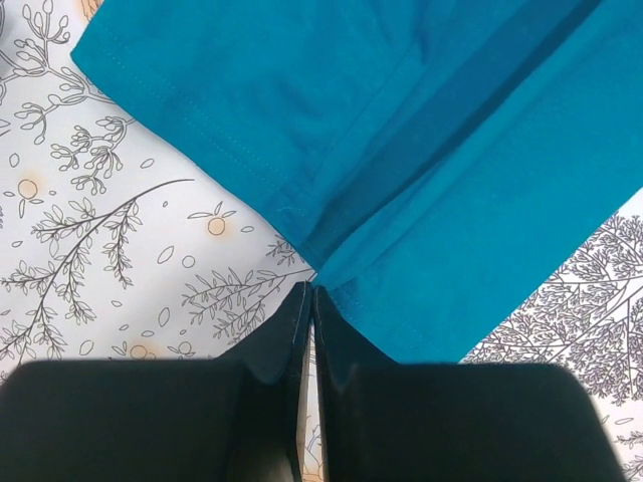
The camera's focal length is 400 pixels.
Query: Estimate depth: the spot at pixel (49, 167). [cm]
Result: 17.9
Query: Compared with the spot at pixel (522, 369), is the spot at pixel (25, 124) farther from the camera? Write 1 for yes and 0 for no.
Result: 1
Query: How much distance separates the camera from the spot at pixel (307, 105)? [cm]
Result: 16.4
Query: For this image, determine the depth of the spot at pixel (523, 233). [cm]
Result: 17.7
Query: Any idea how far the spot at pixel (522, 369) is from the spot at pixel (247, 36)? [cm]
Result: 16.2
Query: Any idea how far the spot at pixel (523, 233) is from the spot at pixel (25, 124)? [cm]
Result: 23.0
